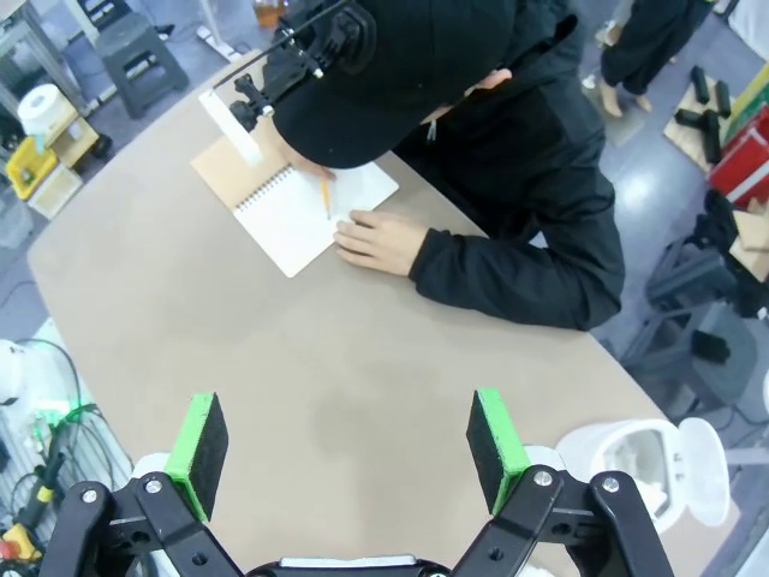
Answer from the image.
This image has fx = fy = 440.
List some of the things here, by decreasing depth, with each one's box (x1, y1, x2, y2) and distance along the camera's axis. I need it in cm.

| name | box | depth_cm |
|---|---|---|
| yellow plastic container | [6, 137, 58, 201] | 149.6 |
| gray plastic stool | [95, 12, 189, 119] | 144.1 |
| white paper roll | [18, 84, 68, 136] | 128.5 |
| gray plastic stool | [646, 238, 737, 310] | 124.7 |
| gray plastic stool | [621, 303, 769, 421] | 115.4 |
| cardboard piece | [729, 212, 769, 282] | 101.1 |
| cardboard piece | [191, 119, 287, 210] | 64.2 |
| spiral notebook | [233, 163, 398, 278] | 61.6 |
| white trash bin | [556, 418, 731, 534] | 38.5 |
| black cap | [274, 0, 517, 168] | 30.7 |

